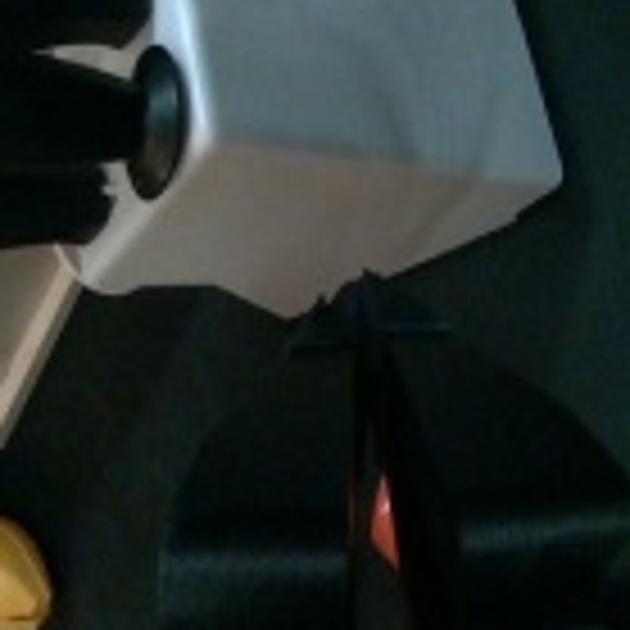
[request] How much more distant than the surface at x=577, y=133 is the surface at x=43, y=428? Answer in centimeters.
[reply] 6.1
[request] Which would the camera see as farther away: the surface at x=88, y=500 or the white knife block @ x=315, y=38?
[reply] surface at x=88, y=500
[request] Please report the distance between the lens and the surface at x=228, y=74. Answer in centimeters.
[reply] 13.7
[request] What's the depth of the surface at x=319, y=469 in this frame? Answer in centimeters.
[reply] 8.4
